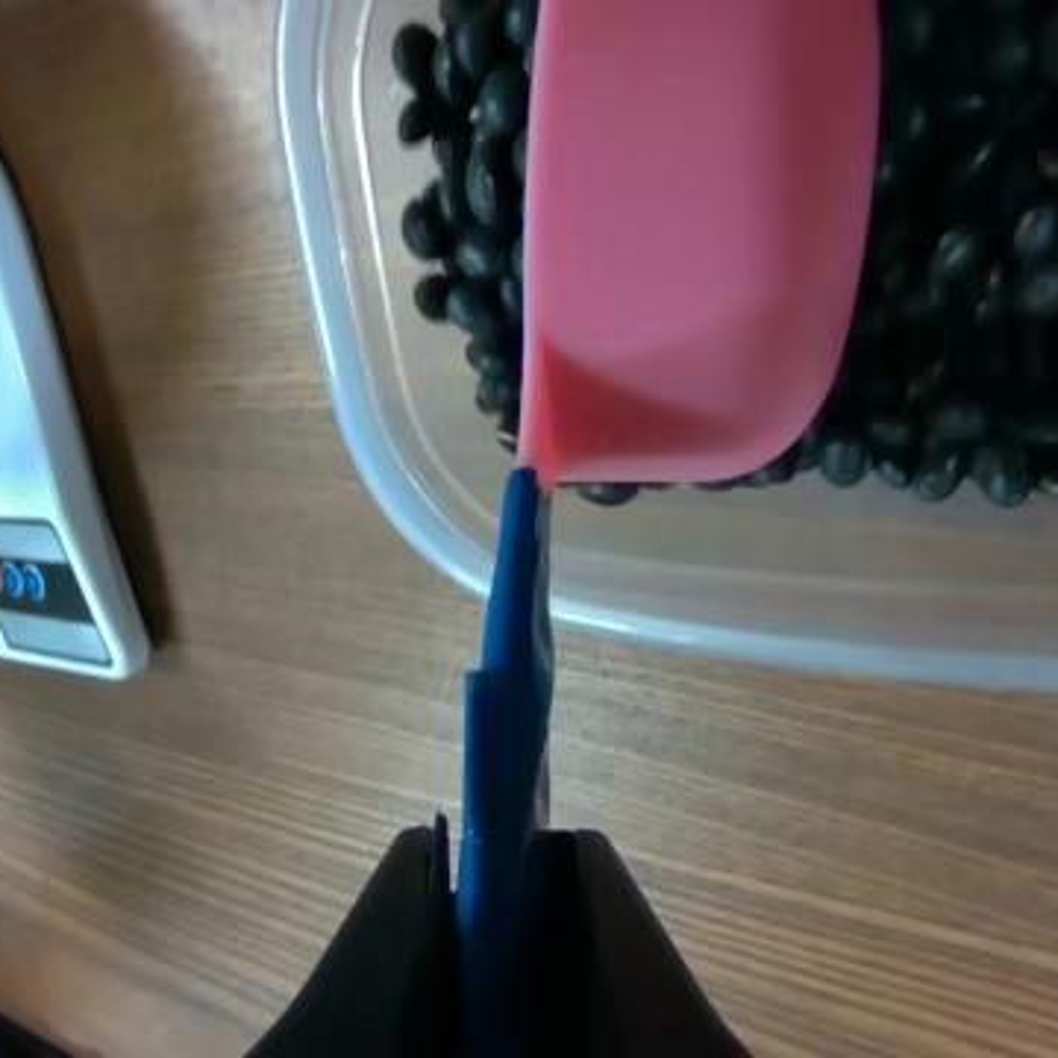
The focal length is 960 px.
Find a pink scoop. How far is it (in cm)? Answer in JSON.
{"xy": [706, 98], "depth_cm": 10.5}
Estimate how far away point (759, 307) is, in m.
0.11
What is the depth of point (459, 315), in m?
0.15
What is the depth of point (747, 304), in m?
0.11
